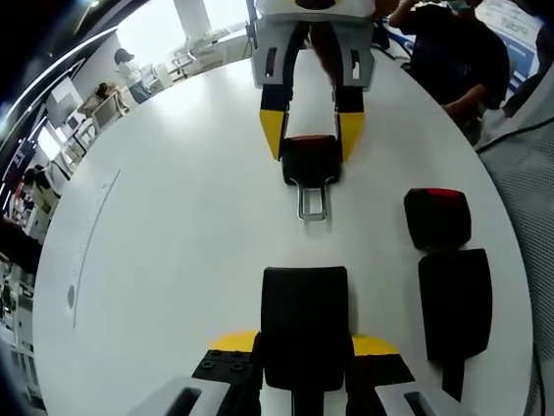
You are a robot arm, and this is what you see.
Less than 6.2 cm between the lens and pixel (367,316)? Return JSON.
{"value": false}
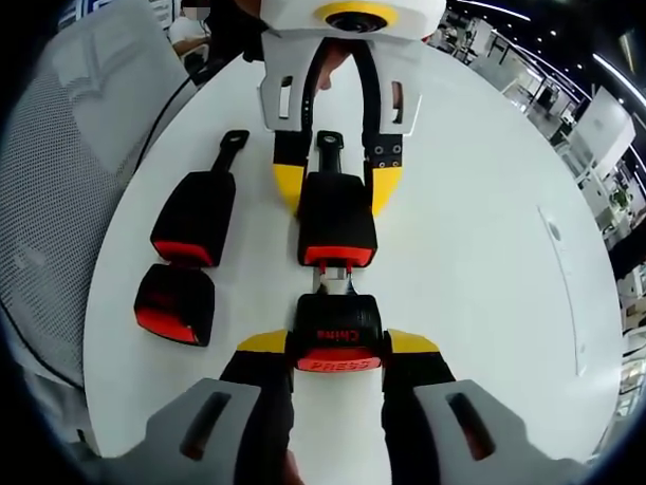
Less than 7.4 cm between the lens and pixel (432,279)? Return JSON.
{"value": false}
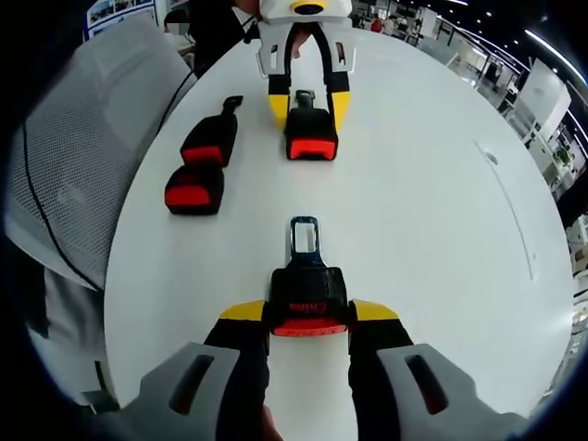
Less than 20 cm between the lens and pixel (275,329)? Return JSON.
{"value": true}
